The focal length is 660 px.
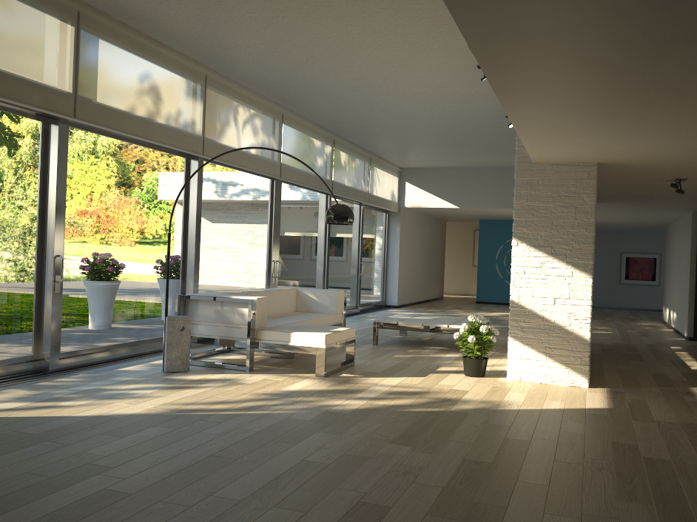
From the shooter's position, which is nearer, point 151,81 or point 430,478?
point 430,478

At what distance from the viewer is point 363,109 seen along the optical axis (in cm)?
878

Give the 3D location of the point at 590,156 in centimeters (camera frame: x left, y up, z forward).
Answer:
(-198, 86, 535)

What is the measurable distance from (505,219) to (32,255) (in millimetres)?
13134

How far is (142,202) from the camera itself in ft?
21.2

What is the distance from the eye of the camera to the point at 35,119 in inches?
209

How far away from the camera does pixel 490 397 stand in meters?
5.10

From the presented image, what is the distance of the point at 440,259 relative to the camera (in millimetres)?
18149

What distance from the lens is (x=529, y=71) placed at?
308 centimetres

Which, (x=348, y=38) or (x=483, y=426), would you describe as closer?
(x=483, y=426)

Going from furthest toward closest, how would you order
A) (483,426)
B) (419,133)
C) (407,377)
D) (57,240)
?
(419,133)
(407,377)
(57,240)
(483,426)

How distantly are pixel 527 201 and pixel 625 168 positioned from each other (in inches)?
37.7

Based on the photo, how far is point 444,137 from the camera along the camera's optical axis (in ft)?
34.5

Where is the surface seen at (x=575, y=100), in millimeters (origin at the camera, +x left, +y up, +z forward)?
(-1245, 879, 3586)

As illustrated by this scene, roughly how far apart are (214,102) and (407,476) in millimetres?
5311

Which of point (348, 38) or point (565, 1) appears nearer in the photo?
point (565, 1)

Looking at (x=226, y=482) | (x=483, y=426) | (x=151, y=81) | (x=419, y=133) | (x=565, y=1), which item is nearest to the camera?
(x=565, y=1)

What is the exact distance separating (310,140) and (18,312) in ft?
17.9

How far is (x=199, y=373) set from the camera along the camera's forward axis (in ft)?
18.5

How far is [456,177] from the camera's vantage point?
13.8 metres

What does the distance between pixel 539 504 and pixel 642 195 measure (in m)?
6.15

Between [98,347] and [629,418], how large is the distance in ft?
14.6

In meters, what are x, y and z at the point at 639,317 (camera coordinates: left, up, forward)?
(-6.36, -1.24, 14.26)
